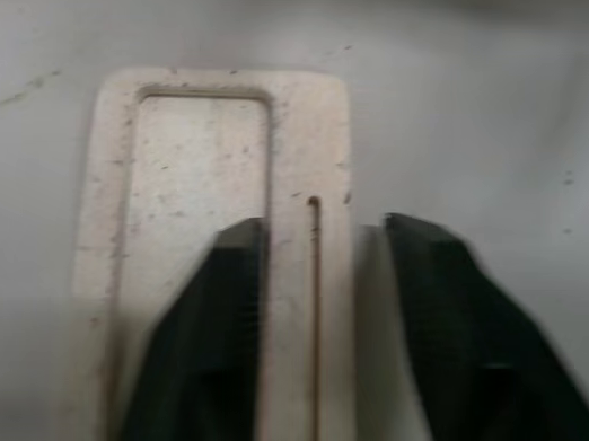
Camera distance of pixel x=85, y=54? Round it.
It's about 0.11 m away.
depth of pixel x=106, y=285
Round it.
It's roughly 0.09 m from the lens.
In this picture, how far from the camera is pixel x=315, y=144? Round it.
It's 0.10 m away.
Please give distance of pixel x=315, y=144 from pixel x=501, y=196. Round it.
I get 0.05 m.
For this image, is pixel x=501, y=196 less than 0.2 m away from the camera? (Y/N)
Y
